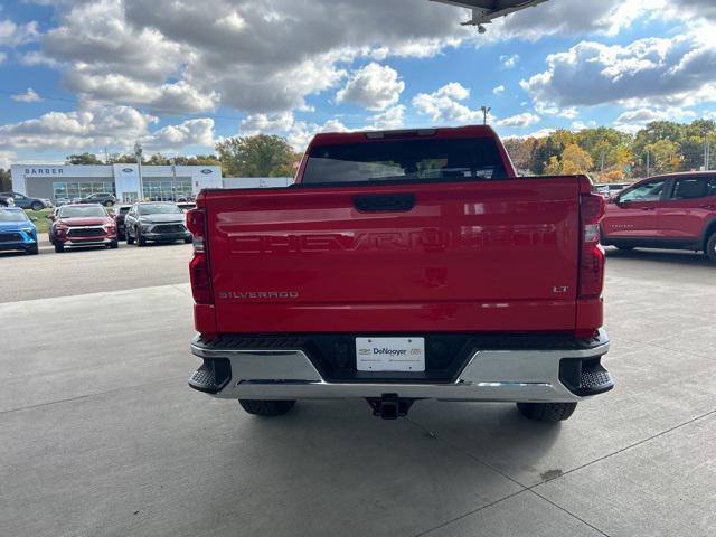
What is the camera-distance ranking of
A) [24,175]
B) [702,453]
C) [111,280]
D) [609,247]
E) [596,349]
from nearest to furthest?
[596,349], [702,453], [111,280], [609,247], [24,175]

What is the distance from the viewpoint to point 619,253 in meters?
12.8

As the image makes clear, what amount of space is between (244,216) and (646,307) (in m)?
6.21

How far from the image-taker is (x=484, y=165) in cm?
447

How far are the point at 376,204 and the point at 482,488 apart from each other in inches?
65.3

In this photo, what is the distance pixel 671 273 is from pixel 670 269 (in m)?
0.61

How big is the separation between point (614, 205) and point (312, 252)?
1146cm

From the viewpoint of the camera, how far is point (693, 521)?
246cm

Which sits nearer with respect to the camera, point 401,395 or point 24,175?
point 401,395

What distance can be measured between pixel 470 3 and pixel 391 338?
8.34 m

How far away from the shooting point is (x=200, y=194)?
277 cm

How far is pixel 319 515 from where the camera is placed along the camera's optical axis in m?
2.61

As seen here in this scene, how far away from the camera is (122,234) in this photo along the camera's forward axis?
22.5 m

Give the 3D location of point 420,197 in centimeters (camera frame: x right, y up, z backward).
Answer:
(31, 36, -258)

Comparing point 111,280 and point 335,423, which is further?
point 111,280

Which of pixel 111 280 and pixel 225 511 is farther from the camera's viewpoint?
pixel 111 280

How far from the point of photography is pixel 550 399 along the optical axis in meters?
2.62

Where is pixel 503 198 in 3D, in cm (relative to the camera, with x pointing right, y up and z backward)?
(72, 34, -252)

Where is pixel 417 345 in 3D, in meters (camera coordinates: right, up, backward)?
(0.32, -0.41, -2.71)

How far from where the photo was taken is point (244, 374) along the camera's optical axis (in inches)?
110

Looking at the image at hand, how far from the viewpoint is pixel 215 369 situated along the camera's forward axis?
9.32ft

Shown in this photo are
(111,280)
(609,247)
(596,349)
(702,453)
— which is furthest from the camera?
(609,247)

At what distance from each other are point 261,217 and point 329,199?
0.37m
